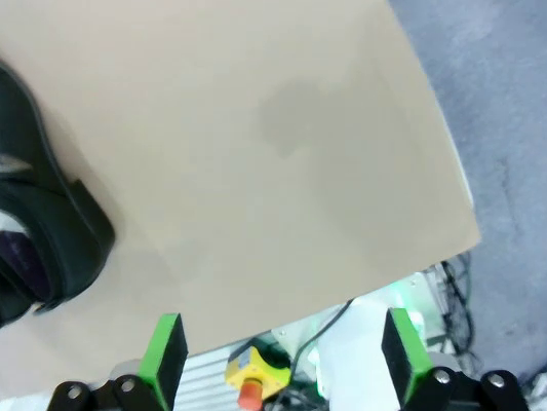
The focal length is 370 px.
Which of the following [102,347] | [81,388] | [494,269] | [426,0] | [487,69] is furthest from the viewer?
[494,269]

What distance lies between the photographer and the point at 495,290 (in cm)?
141.8

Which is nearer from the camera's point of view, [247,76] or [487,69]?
[247,76]

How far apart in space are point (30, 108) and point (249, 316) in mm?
284

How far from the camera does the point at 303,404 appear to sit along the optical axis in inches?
24.97

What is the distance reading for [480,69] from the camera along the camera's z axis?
1.015 m

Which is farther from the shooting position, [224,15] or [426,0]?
[426,0]

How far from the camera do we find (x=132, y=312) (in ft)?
1.234

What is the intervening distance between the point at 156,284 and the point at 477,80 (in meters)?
1.138

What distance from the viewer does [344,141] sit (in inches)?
10.69

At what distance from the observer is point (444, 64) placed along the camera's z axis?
1.027 meters

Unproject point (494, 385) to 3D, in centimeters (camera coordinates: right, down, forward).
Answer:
(5.9, 4.8, 8.0)

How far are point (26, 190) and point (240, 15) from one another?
198 millimetres

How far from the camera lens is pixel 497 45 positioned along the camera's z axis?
970mm

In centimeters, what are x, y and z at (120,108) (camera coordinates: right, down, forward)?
(-11.9, -7.6, 26.8)

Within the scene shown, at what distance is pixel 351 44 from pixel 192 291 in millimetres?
262

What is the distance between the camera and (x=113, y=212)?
314 millimetres

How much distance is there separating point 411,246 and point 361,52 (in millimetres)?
170

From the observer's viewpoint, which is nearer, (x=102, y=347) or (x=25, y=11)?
(x=25, y=11)

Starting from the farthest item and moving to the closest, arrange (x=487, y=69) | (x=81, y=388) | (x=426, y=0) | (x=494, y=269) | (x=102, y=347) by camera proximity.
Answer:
1. (x=494, y=269)
2. (x=487, y=69)
3. (x=426, y=0)
4. (x=102, y=347)
5. (x=81, y=388)

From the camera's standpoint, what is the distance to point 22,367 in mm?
474

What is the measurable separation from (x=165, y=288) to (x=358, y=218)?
198 mm

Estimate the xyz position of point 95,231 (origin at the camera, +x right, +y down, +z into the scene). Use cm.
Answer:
(-15.0, 2.2, 29.2)
